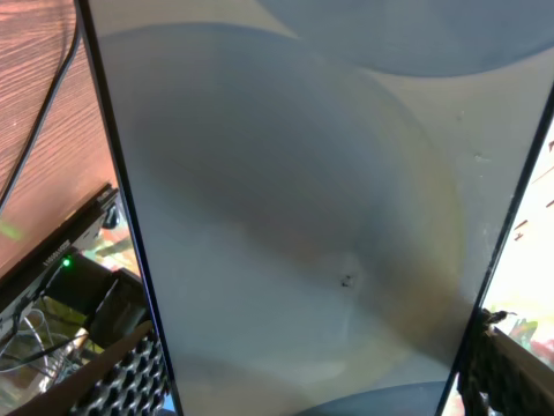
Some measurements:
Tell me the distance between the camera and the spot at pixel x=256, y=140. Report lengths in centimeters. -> It's roughly 6.4 cm from the lens.
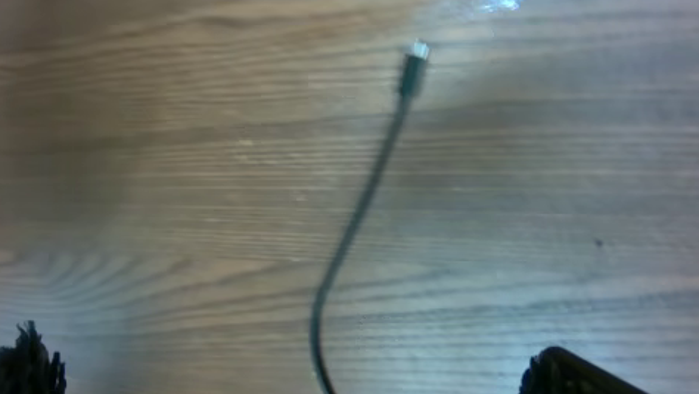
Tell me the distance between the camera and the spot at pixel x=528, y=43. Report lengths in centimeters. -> It's roughly 23.9 cm from the lens.
